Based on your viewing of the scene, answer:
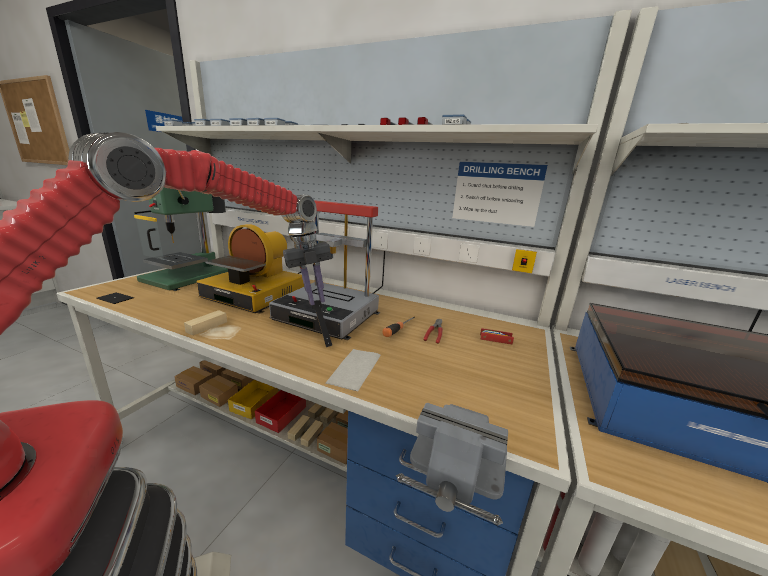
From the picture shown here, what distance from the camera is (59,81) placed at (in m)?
2.031

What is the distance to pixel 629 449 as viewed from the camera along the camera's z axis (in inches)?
25.65

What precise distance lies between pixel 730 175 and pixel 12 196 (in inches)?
184.52

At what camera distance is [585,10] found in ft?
3.053

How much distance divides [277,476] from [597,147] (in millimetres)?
1804

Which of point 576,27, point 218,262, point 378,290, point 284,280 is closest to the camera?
point 576,27

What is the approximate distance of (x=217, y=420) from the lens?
1.704m

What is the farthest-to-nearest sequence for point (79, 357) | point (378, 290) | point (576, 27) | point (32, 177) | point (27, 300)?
point (32, 177) → point (79, 357) → point (378, 290) → point (576, 27) → point (27, 300)

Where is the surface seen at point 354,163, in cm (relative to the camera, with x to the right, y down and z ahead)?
(-12.7, -53.7, 134.6)

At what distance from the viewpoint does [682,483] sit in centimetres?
58.2

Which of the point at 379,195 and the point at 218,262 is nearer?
the point at 218,262

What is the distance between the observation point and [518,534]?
0.724 m

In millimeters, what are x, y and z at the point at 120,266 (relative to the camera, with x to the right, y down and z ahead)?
(-2050, -167, 2428)

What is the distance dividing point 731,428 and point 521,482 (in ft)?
1.321

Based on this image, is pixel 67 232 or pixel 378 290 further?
pixel 378 290

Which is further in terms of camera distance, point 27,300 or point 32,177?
point 32,177

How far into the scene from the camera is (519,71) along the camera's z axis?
3.354ft

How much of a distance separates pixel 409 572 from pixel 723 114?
4.960 feet

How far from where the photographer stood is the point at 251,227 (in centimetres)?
121.1

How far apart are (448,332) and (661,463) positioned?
613 millimetres

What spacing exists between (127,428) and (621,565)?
7.188 feet

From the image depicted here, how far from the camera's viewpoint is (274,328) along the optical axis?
3.472 feet

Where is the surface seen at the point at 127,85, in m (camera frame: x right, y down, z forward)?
(-1.805, -1.425, 2.196)
